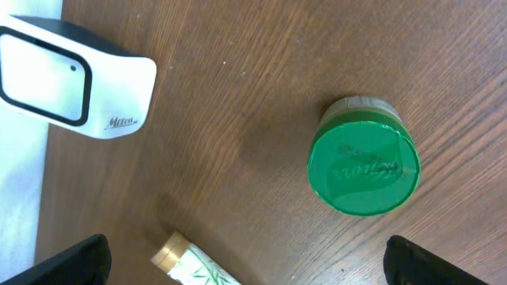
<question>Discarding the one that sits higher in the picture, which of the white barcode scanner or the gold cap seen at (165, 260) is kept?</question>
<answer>the gold cap</answer>
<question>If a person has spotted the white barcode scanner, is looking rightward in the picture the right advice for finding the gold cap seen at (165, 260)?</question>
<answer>yes</answer>
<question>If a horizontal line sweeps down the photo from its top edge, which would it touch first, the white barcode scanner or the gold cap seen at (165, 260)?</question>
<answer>the white barcode scanner</answer>
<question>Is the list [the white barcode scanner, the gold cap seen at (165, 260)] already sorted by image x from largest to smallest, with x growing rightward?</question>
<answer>no</answer>
